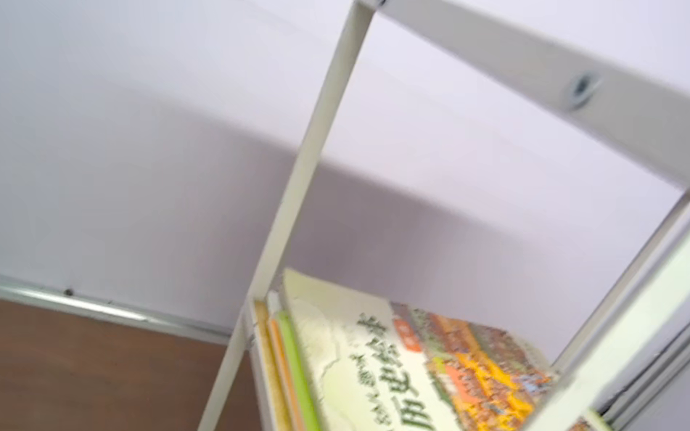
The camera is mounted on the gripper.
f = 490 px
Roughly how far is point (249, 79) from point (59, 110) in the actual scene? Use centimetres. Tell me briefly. The 3D distance between point (249, 79) and point (59, 110) comes to 16.5 cm.
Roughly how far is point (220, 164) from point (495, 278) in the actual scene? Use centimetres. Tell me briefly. The 3D distance between point (220, 164) and point (495, 278) comes to 37.0 cm.
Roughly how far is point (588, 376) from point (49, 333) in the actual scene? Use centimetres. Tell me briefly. The 3D distance between point (588, 376) and point (49, 333) comes to 45.1 cm.
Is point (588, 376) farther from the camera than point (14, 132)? No
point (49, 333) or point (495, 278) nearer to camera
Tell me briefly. Of point (49, 333) and point (495, 278), the one in front from the camera's view is point (49, 333).
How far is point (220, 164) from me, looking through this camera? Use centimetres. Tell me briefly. From the lens, point (220, 164) is about 48.3 cm away.
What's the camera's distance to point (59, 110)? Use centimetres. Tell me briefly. Seen from the camera, point (59, 110) lies at a depth of 43.2 cm.
